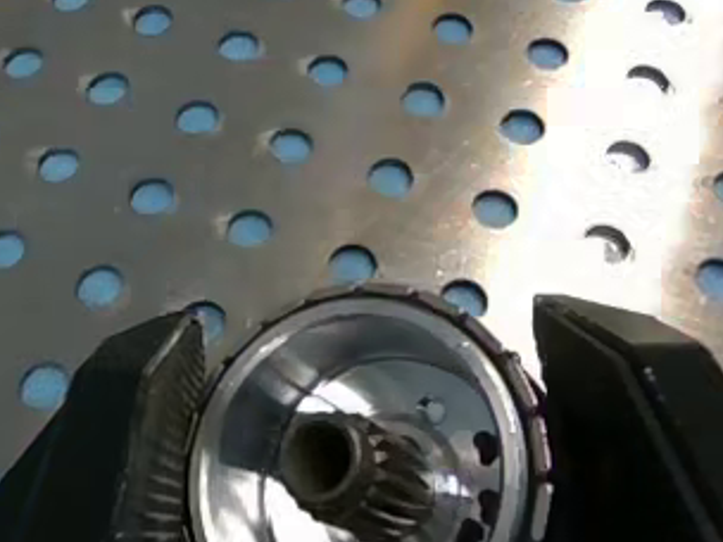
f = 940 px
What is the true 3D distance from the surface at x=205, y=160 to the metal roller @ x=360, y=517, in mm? 69 millimetres
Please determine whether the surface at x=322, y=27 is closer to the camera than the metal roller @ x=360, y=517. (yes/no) No
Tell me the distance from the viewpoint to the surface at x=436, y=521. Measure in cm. 9.2 centimetres
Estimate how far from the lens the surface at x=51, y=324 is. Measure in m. 0.128 metres
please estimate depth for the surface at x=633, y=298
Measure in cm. 13.1 centimetres
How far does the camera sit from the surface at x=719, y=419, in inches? 3.0 inches
